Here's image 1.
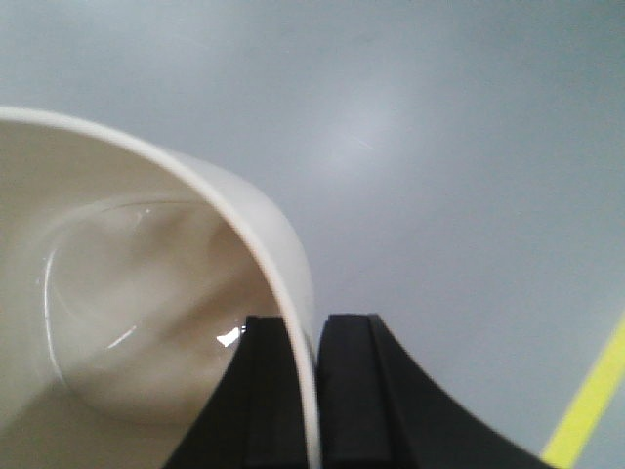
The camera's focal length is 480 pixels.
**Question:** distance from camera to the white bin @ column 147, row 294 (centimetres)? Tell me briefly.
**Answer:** It's roughly 18.0 cm from the lens.

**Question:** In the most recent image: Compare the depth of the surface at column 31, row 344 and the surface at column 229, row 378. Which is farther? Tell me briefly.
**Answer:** The surface at column 31, row 344, it's more distant.

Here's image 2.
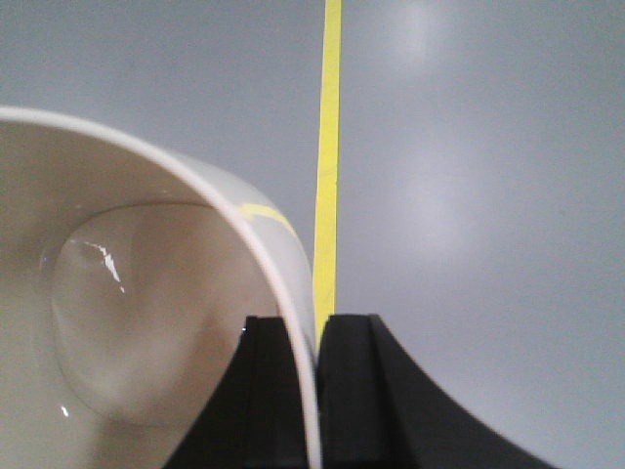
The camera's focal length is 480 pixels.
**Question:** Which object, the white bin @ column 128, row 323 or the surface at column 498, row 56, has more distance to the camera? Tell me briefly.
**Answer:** The surface at column 498, row 56 is further.

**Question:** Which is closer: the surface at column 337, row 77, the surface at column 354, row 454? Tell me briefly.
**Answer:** the surface at column 354, row 454

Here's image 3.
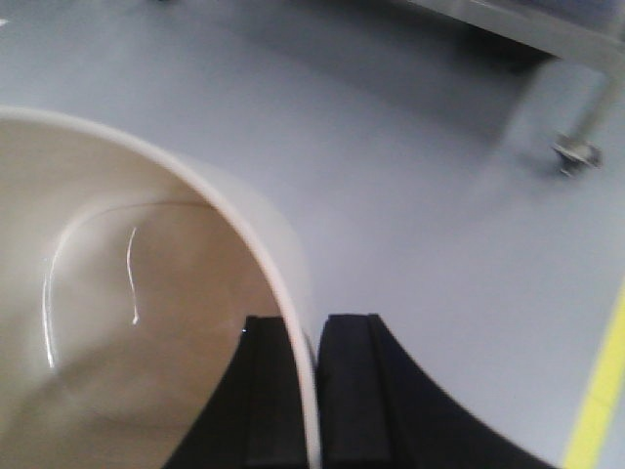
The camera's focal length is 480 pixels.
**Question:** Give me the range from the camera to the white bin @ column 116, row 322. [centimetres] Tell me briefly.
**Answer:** 20.7 cm or so.

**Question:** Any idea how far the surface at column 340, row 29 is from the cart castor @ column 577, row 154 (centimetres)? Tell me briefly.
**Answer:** Somewhere around 89.6 cm.

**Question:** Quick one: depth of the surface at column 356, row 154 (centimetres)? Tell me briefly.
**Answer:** The depth is 136.7 cm.

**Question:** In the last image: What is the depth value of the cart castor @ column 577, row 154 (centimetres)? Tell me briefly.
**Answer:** Maybe 121.2 cm.

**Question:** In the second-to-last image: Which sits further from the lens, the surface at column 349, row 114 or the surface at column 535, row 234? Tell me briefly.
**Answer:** The surface at column 349, row 114 is deeper.

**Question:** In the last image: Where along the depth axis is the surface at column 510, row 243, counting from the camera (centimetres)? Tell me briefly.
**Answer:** Close to 118.5 cm.

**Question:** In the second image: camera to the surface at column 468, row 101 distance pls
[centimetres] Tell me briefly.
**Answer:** It's about 145.0 cm away.

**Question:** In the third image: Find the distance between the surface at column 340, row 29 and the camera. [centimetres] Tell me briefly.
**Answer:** Its depth is about 169.7 cm.

